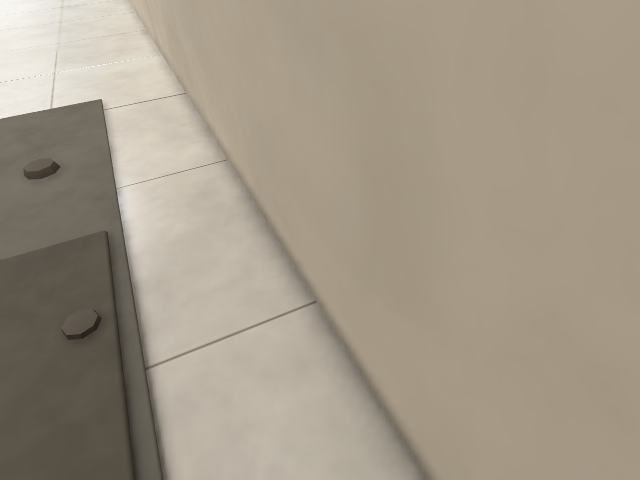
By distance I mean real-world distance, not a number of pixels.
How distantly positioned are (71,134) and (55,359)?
2.553ft

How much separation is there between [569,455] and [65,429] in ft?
1.637

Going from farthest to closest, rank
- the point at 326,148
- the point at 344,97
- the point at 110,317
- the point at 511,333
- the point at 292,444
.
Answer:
1. the point at 110,317
2. the point at 292,444
3. the point at 326,148
4. the point at 344,97
5. the point at 511,333

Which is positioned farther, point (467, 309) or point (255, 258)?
point (255, 258)

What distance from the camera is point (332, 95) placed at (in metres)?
0.341

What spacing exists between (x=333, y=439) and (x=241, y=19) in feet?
1.697

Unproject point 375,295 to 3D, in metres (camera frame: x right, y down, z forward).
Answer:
(0.054, 0.054, 0.393)

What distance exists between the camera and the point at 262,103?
21.28 inches

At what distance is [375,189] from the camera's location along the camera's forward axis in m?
0.324

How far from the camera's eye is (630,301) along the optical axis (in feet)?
0.520

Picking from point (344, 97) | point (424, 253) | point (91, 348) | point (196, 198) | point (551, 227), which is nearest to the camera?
point (551, 227)

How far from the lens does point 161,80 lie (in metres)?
1.421

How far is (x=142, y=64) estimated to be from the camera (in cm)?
157.5

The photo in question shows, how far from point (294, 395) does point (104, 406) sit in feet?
0.738

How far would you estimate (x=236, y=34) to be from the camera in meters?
0.550

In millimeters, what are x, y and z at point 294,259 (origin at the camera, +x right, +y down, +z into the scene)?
(-41, 32, 657)

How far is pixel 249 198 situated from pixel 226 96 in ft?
0.662

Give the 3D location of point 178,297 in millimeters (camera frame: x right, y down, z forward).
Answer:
(-222, 90, 634)

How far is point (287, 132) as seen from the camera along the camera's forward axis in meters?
0.482

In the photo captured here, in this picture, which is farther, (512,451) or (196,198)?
(196,198)

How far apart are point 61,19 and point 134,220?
223.6cm

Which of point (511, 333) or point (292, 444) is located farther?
point (292, 444)

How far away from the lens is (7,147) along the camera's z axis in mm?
1046
